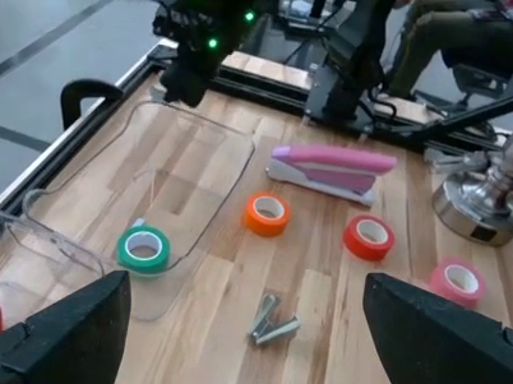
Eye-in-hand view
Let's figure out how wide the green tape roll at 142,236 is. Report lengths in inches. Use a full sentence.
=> The green tape roll at 142,236 has a width of 2.3in.
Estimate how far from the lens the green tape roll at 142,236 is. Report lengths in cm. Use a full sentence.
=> The green tape roll at 142,236 appears at a camera distance of 49.3cm.
